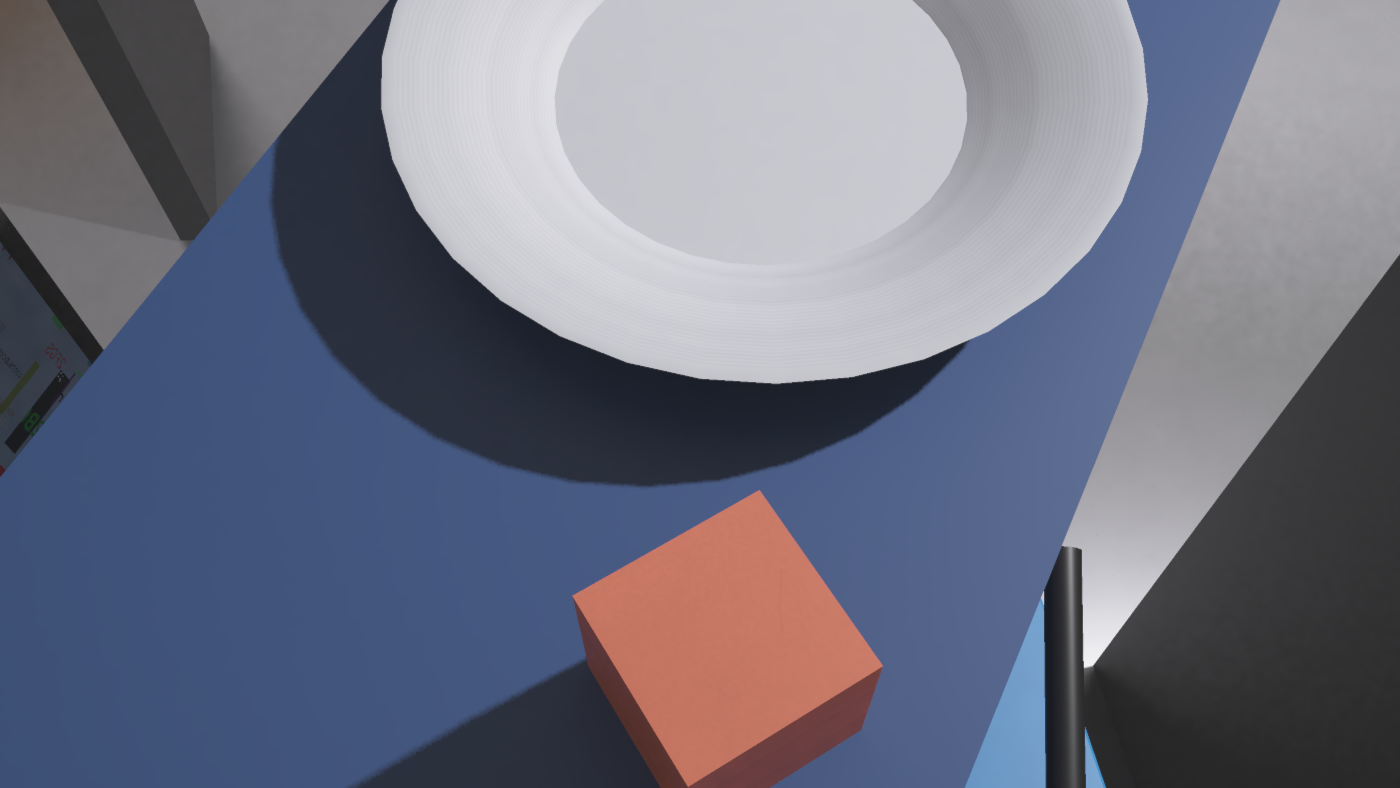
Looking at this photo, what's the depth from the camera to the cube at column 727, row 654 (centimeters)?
roughly 21.3 cm
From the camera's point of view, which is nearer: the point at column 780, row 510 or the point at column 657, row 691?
the point at column 657, row 691
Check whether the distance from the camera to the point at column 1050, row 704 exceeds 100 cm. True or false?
false
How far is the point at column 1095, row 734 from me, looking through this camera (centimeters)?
roughly 180.7 cm
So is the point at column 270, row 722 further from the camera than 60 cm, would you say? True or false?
false
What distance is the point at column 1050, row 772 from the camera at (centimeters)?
roughly 77.4 cm
